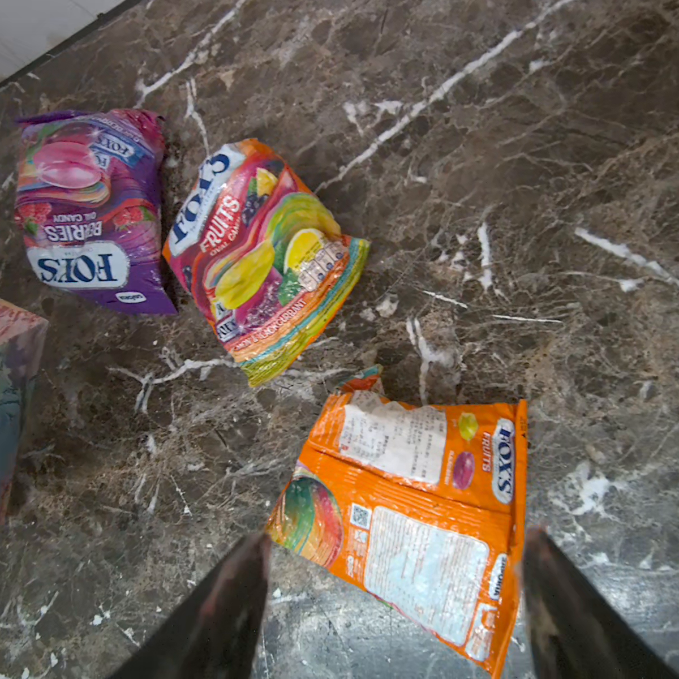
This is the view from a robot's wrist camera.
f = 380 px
Prompt: Assuming identical actual sizes, which would cover more pixels: the orange pouch at (403, 498) or the purple pouch at (86, 215)?
Response: The orange pouch

Prompt: Moving at the same steady speed straight from the camera, which could the gripper reach last, the purple pouch at (86, 215) or the orange pouch at (403, 498)?
Response: The purple pouch

Prompt: To make the purple pouch at (86, 215) bump the orange pouch at (403, 498) by a sideways shove, should the shove go leftward or rightward, as the camera sees it?
Response: Rightward

Prompt: If a flashlight at the purple pouch at (86, 215) were aimed straight at the orange pouch at (403, 498), which way across the photo would its beam point, left or right?
Response: Right

